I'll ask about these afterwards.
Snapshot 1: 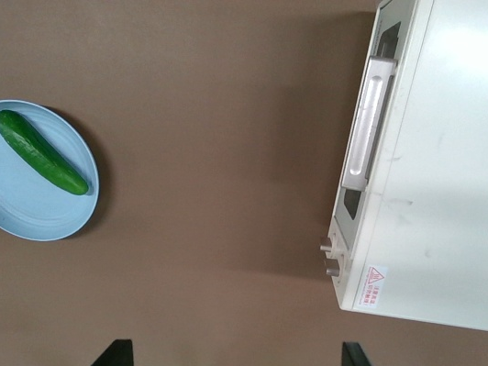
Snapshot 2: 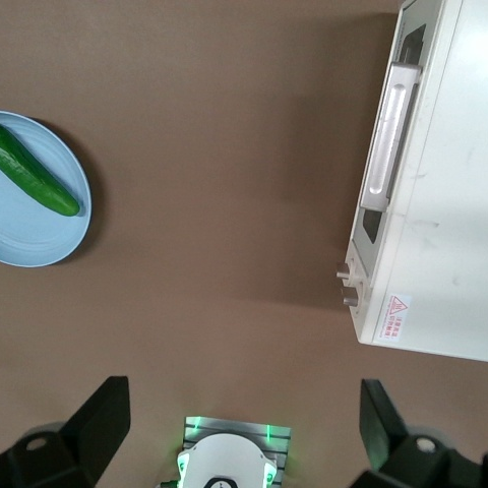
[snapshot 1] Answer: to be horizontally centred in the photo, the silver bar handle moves left.
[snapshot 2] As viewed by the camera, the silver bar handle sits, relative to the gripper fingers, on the right.
